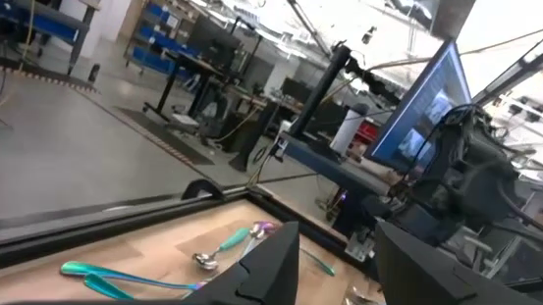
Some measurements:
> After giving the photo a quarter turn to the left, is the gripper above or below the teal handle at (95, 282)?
above
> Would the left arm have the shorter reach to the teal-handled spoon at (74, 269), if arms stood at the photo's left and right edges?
yes
